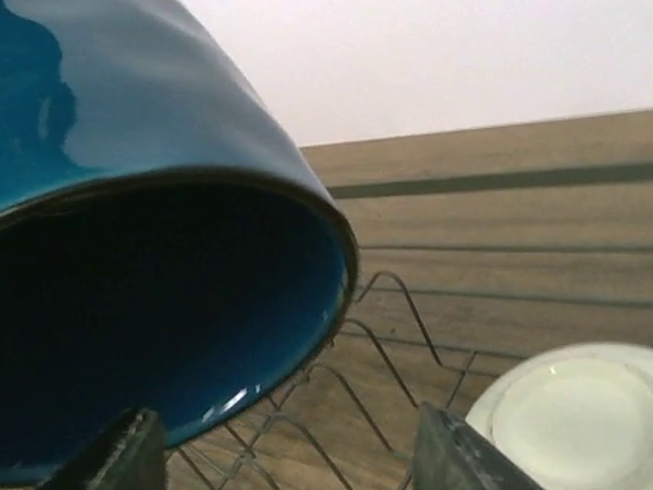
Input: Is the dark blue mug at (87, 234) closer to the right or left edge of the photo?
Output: left
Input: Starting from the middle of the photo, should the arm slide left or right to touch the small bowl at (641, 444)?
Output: right
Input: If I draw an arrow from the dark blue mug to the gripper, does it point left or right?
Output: right
